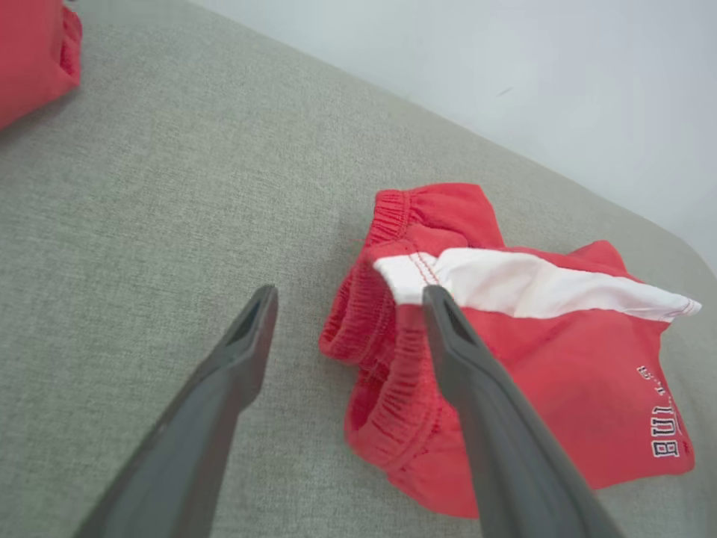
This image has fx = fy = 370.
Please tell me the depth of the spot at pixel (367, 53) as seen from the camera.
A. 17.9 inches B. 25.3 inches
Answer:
A. 17.9 inches
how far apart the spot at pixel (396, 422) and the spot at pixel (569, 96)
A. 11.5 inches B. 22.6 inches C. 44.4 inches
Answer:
B. 22.6 inches
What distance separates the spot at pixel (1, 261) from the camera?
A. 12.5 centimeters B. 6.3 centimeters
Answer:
A. 12.5 centimeters
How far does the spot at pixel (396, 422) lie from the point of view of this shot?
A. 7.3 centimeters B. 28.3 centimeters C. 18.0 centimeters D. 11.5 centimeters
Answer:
D. 11.5 centimeters
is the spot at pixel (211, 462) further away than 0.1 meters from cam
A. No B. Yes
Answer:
A. No
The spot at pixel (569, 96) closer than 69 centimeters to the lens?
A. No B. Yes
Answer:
B. Yes
